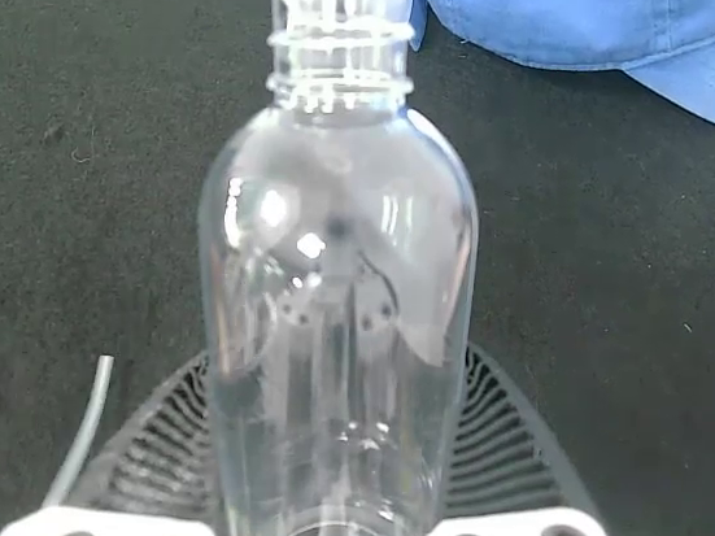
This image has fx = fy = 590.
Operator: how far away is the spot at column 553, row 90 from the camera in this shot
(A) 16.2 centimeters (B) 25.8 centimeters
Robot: (B) 25.8 centimeters
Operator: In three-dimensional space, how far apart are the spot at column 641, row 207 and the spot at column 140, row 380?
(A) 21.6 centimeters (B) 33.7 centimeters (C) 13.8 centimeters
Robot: (A) 21.6 centimeters
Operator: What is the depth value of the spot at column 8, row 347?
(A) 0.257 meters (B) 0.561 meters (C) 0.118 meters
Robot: (A) 0.257 meters
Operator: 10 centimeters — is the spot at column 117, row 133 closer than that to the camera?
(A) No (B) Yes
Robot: (A) No
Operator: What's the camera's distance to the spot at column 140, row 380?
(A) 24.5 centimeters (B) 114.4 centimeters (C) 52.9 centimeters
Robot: (A) 24.5 centimeters
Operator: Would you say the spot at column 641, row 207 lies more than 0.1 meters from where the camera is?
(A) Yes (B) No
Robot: (A) Yes
